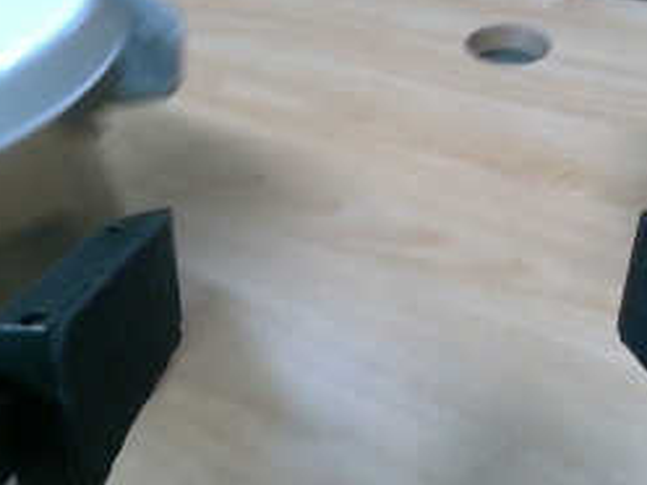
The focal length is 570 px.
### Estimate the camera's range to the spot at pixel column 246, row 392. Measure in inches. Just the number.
7.8

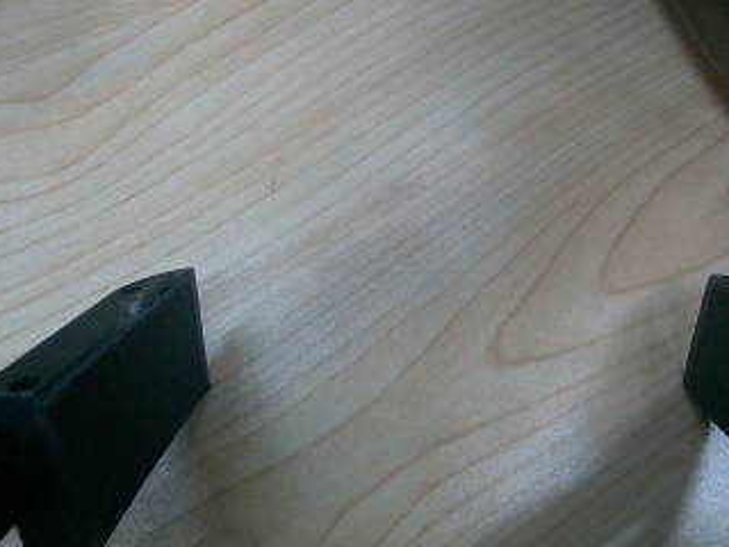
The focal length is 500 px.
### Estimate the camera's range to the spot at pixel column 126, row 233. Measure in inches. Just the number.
4.4

